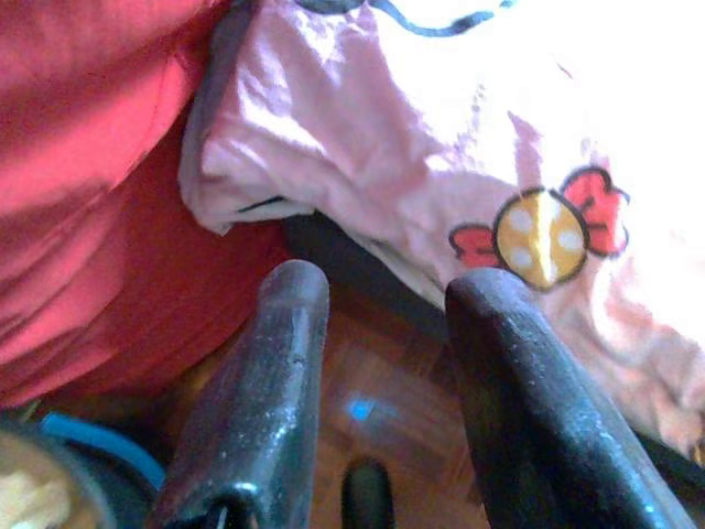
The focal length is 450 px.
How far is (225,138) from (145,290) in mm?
190

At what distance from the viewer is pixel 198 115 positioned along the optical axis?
0.357 metres

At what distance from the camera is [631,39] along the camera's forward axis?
0.299 metres

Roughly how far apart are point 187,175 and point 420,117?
0.723 ft

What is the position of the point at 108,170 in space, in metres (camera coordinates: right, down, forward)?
(-0.146, -0.057, 0.264)

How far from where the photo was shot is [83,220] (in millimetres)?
313

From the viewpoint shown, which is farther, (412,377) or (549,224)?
(412,377)

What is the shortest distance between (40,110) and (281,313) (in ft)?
0.649

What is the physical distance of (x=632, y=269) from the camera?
28.6 cm

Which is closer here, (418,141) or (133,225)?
(418,141)

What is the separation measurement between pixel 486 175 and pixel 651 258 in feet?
0.392

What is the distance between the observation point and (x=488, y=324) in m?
0.076

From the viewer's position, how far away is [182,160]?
1.283 feet

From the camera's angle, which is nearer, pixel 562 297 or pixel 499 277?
pixel 499 277

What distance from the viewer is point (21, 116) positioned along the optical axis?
194 millimetres

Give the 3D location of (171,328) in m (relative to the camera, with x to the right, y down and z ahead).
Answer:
(-0.211, 0.075, 0.514)

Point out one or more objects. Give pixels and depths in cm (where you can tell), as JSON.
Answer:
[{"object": "blue cable", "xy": [99, 440]}, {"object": "wooden floor", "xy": [386, 386], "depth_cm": 68.8}]

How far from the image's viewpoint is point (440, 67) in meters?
0.286
